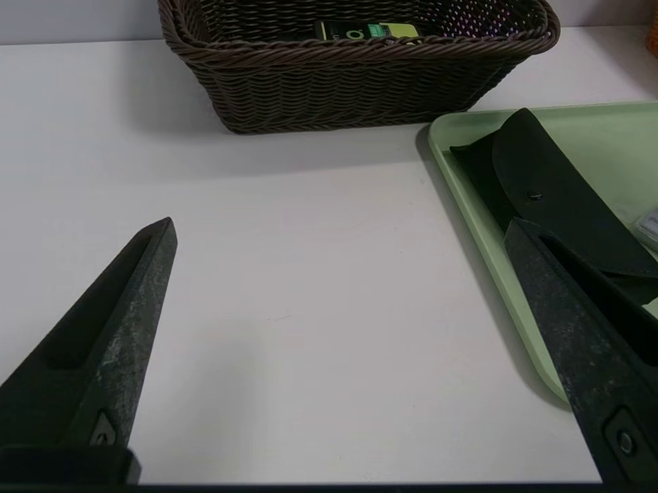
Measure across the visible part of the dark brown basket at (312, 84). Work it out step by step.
Real span ~ 24.5 cm
Edges: (188, 66), (515, 66)
Span in the image = 515 - 188 = 327 px
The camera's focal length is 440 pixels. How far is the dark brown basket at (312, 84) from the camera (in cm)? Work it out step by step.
Distance = focal length * real span / span in the image = 440 * 24.5 / 327 = 33.0 cm
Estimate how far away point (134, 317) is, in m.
0.09
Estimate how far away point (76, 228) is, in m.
0.32
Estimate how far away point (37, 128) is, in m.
0.38
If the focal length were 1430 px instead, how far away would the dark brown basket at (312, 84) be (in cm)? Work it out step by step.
Distance = focal length * real span / span in the image = 1430 * 24.5 / 327 = 107.1 cm
